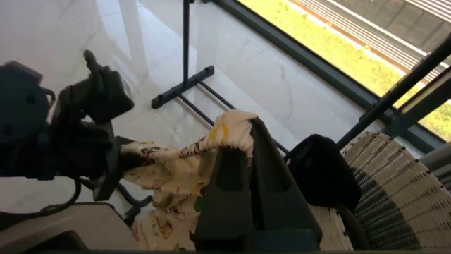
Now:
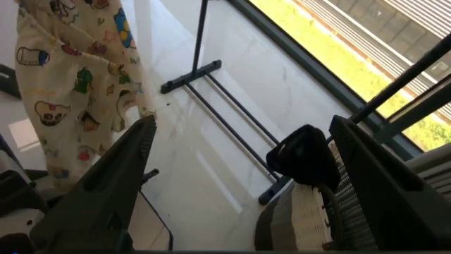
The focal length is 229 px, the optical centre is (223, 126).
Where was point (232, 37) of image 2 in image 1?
[223, 40]
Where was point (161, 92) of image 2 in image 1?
[152, 107]
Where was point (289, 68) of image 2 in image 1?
[286, 66]
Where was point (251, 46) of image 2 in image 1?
[244, 48]
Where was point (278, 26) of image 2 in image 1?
[270, 23]
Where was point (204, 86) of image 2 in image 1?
[198, 96]
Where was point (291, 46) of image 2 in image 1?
[286, 42]
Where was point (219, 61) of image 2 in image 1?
[211, 67]
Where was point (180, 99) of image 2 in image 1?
[173, 112]
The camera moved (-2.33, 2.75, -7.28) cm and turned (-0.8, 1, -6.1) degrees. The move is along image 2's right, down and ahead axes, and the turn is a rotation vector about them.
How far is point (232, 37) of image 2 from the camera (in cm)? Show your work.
Match in image 1: (223, 40)
Lens distortion: small
With the camera's turn undone = (223, 40) rotated by (0.8, -1, 6.1) degrees = (228, 37)
Disparity in x = 228 - 232 = -4 px, too small to triangulate
Estimated depth ≈ 135.5 cm
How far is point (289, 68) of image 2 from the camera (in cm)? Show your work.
Match in image 1: (286, 66)
Lens distortion: small
With the camera's turn undone = (286, 66) rotated by (0.8, -1, 6.1) degrees = (288, 70)
Disparity in y = 70 - 68 = 2 px, too small to triangulate
Estimated depth ≈ 131.9 cm
